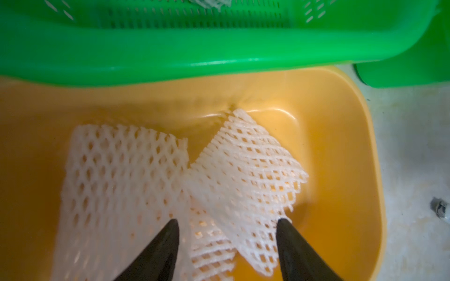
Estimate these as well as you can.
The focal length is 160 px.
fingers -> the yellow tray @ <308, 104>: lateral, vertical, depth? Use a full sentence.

Your fingertips get to the yellow tray if you move the hand 7.9 centimetres right, 4.6 centimetres up and 8.9 centimetres forward.

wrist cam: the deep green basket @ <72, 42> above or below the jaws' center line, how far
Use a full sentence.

The end-effector-frame vertical offset from the gripper line to the deep green basket @ <72, 42> comes out to 9.1 centimetres up.

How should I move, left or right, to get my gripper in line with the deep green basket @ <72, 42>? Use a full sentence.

From the hand's current position, the deep green basket @ <72, 42> is to the left.

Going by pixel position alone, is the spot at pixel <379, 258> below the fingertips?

Yes.

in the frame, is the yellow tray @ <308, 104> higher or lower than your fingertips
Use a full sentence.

The yellow tray @ <308, 104> is higher in the frame.

